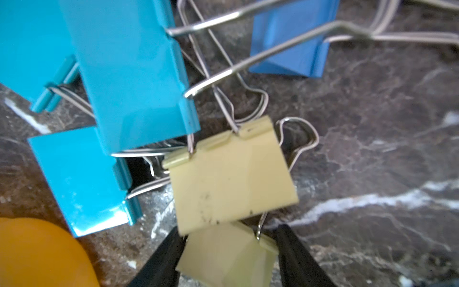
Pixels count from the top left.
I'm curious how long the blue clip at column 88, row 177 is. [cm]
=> About 4.9 cm
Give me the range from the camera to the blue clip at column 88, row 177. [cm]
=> About 7.8 cm
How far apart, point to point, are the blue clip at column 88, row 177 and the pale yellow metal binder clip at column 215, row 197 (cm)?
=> About 6.4 cm
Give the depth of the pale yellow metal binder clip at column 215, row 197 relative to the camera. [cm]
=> About 6.6 cm
